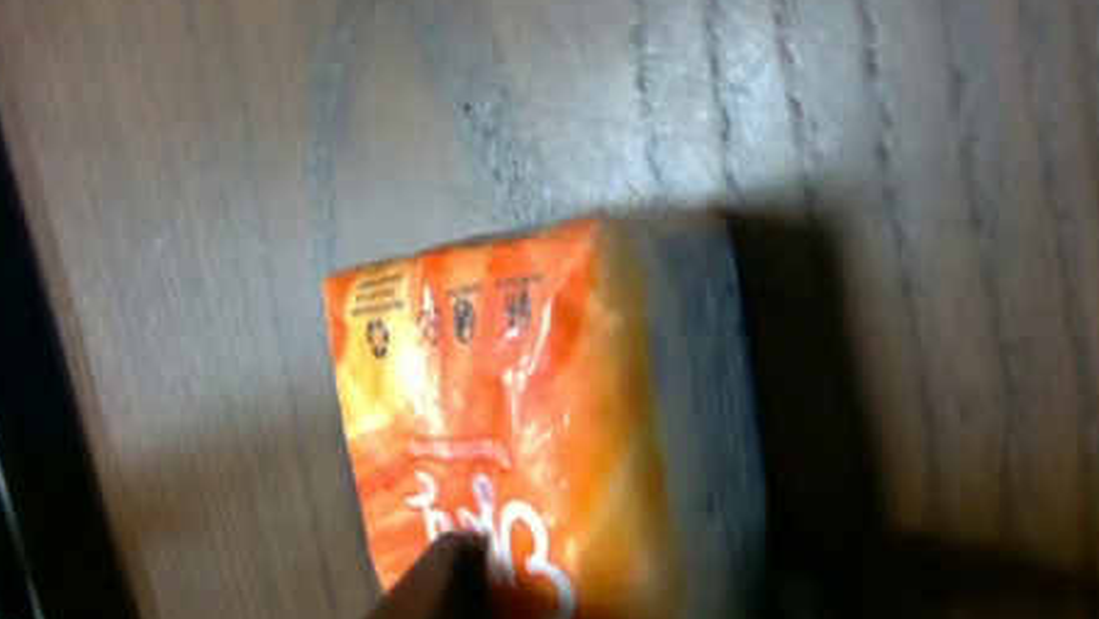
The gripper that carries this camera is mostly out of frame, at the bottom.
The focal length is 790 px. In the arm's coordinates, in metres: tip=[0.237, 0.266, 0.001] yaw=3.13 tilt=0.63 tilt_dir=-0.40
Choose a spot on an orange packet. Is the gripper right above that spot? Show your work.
Orange packet: at (525, 430)
Where the gripper would land: (600, 594)
Offset right in the picture ≈ 0.003 m
Offset up in the picture ≈ 0.027 m
Picture right, in the arm's axes = (cos(yaw), sin(yaw)) = (cos(3.13), sin(3.13)) = (-1.000, 0.012)
Picture up, in the arm's axes = (-sin(yaw), cos(yaw)) = (-0.012, -1.000)
Move = offset right × picture right + offset up × picture up = 0.003 × (-1.000, 0.012) + 0.027 × (-0.012, -1.000) = (-0.003, -0.027) m
Goal = tip + move = (0.237, 0.266) + (-0.003, -0.027) = (0.234, 0.239) m
Distance to move = √((-0.003)² + (-0.027)²) = 0.027 m
Lined up (within 0.02 m)? 0.027 ≥ 0.02, so no
